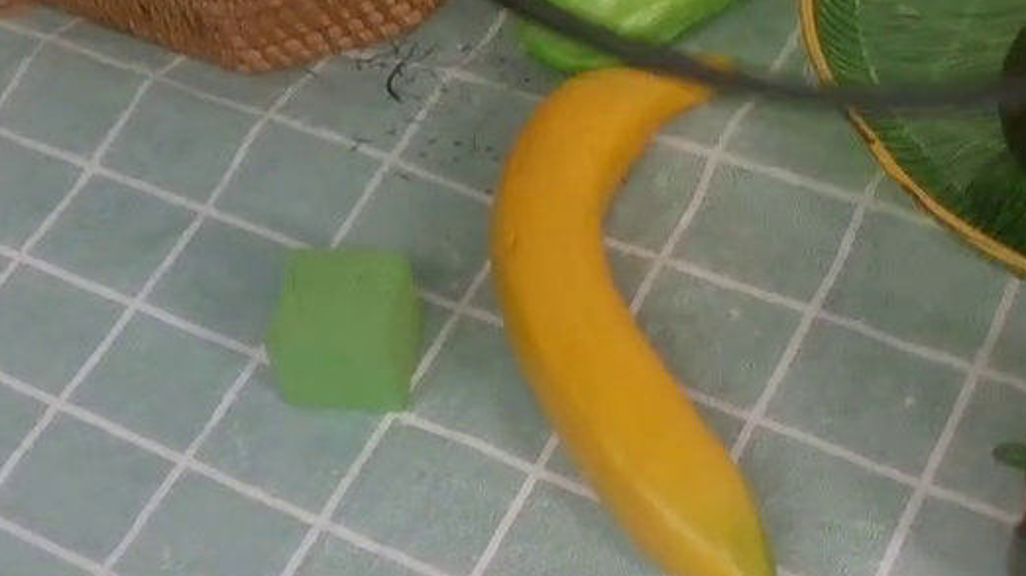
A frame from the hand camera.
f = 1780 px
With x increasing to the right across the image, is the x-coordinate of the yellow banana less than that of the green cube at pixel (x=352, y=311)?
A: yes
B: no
B
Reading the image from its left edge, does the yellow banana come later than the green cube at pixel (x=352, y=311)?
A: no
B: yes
B
